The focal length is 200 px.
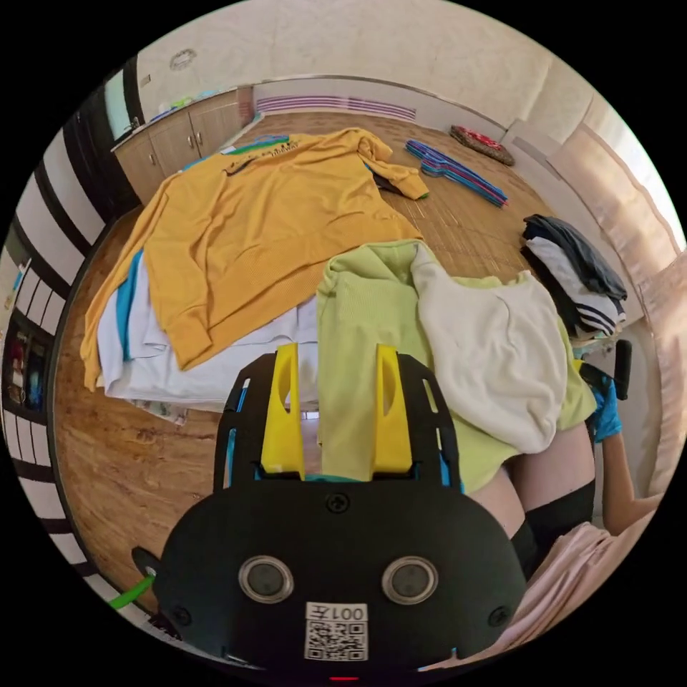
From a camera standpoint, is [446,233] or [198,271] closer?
[198,271]

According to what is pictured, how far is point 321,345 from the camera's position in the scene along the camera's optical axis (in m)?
0.223

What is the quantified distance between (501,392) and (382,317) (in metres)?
0.180

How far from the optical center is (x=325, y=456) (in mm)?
185

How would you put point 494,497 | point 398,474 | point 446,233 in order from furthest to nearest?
point 446,233 > point 494,497 > point 398,474

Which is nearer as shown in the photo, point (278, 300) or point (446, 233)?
point (278, 300)

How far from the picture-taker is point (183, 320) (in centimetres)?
20.3

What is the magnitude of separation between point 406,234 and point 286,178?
24.7 centimetres

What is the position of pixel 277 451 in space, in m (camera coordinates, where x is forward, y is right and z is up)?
(0.065, -0.025, -0.037)

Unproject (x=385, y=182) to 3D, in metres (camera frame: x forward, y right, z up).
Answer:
(0.377, 0.093, 0.393)

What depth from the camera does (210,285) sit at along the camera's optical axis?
0.235 meters

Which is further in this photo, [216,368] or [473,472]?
[216,368]

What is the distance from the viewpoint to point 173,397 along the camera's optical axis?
0.721 ft

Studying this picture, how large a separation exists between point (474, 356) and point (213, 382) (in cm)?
31.5

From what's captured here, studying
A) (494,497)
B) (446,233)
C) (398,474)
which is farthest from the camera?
(446,233)

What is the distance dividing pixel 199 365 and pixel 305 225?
24.9 centimetres

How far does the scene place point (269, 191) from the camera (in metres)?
0.267

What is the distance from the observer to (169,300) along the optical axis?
0.204 meters

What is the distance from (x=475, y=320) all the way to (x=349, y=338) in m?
0.165

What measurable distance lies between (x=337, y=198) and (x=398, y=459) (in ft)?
1.120

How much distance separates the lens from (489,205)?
0.486m

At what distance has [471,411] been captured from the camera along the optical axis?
183mm

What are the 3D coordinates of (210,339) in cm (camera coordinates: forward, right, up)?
(22.5, -17.5, 1.2)
